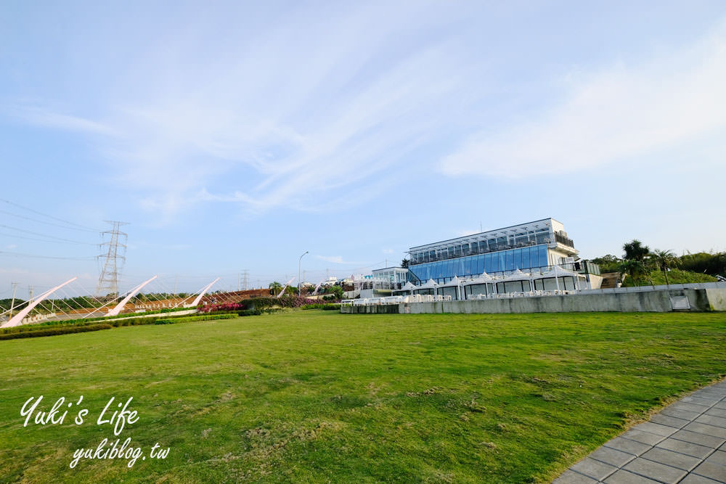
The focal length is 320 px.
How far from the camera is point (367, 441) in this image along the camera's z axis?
3854 millimetres

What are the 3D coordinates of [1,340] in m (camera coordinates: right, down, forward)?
(-24.22, 6.62, 21.47)

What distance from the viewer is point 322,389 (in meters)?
6.02

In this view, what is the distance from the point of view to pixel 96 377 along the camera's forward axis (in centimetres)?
777

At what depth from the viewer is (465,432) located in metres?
3.94

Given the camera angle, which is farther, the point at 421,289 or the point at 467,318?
the point at 421,289

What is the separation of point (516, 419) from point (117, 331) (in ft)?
89.8

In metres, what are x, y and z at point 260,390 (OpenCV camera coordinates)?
(-1.96, 2.85, 6.16)

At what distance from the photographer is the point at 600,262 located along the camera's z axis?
66250 millimetres

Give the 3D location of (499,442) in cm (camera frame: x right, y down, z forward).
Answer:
(156, 229, 366)

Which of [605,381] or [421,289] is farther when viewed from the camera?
[421,289]

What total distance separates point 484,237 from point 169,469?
56709 millimetres

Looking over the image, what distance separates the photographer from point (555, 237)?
47.8m

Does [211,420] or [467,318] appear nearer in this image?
[211,420]

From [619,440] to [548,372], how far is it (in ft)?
9.58

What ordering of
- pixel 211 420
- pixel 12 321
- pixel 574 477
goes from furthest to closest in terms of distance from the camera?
pixel 12 321
pixel 211 420
pixel 574 477

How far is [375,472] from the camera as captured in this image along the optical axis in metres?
3.17

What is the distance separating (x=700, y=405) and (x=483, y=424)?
9.94 feet

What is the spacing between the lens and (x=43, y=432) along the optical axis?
466cm

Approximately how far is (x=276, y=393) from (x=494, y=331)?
9.15m

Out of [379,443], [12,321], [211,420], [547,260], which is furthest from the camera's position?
[547,260]

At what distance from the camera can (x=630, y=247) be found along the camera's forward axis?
41250 millimetres

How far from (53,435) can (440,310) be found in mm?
21243
